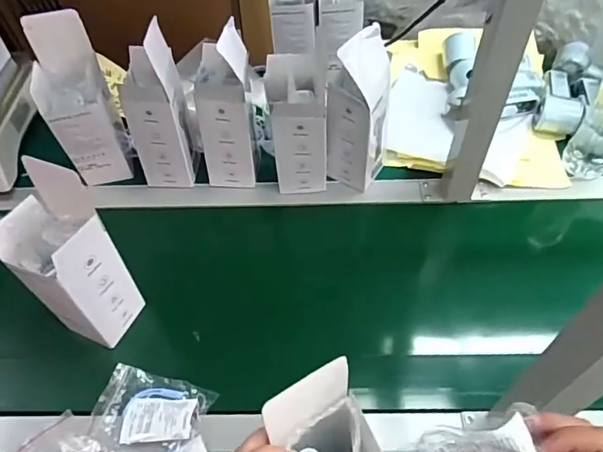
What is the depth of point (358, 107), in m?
0.64
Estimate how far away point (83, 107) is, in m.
0.65
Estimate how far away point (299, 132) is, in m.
0.65
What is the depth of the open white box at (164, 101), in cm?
68.4
